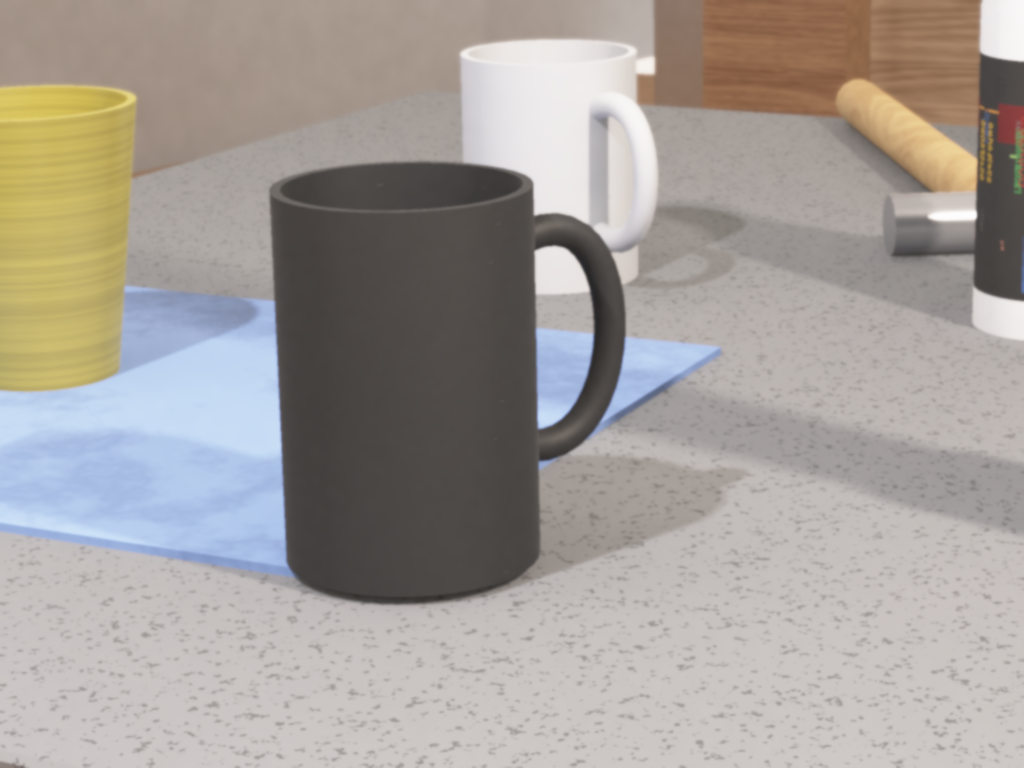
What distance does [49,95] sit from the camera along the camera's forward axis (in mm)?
965

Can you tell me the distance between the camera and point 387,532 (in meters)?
0.71

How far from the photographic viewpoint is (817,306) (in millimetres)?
1041

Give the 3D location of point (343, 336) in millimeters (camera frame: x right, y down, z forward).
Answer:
(-46, -13, 699)

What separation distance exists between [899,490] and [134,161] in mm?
4036

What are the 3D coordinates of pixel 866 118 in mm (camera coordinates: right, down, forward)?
(189, -141, 1369)

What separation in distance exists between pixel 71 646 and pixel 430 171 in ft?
0.57

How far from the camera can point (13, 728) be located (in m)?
0.64

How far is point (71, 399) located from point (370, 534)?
0.790ft

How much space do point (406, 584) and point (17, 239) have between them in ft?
0.86

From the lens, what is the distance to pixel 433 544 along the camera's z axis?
2.337ft

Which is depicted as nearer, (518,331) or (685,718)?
(685,718)

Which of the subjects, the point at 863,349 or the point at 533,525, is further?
the point at 863,349

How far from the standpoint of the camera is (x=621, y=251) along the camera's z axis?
3.467 ft

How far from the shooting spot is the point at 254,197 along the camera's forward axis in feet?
4.21

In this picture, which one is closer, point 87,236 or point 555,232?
point 555,232

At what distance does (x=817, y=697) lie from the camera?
648 mm
